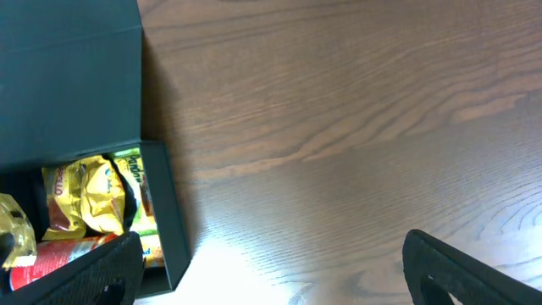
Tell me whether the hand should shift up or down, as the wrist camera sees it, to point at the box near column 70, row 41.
Up
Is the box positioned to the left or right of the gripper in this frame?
Left
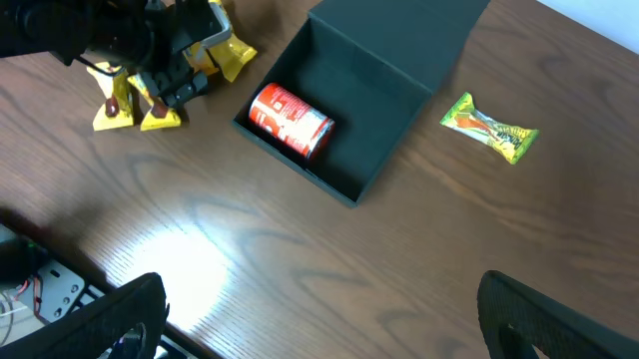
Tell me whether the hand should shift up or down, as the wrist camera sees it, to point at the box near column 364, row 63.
Up
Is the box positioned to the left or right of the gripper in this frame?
Right
